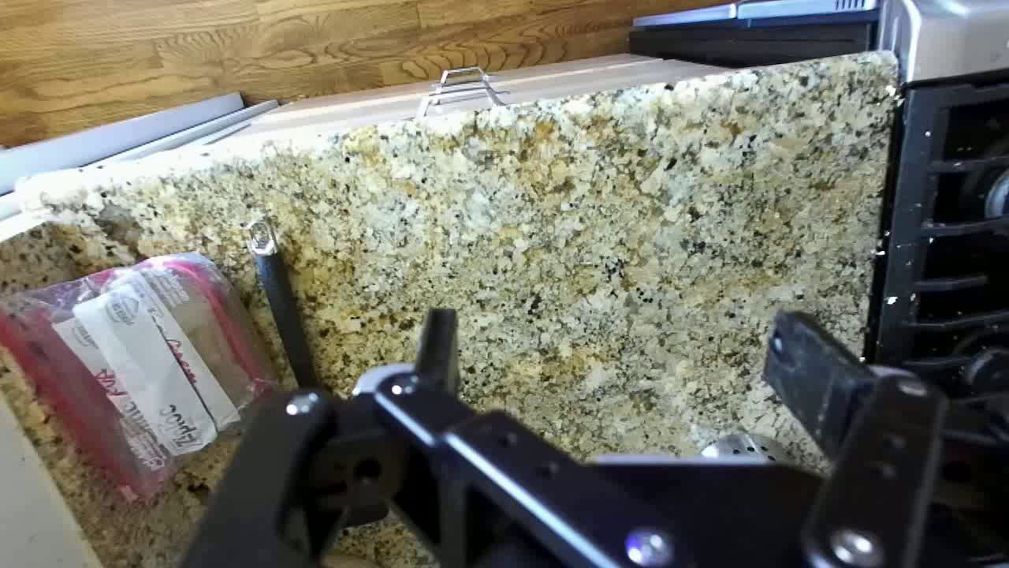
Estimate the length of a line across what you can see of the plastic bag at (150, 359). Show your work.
True size ≈ 17.0 cm
Edge pixels: (86, 277), (212, 439)
Size in pixels = sqrt((212 - 86)^2 + (439 - 277)^2) = 205 px
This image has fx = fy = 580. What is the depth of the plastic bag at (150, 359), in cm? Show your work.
Distance = focal length * true size / size in pixels = 580 * 17.0 / 205 = 48.1 cm
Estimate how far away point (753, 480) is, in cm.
9.2
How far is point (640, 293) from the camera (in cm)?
57.7
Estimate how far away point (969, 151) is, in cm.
52.8
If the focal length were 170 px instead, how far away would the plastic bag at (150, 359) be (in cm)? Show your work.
Distance = focal length * true size / size in pixels = 170 * 17.0 / 205 = 14.1 cm
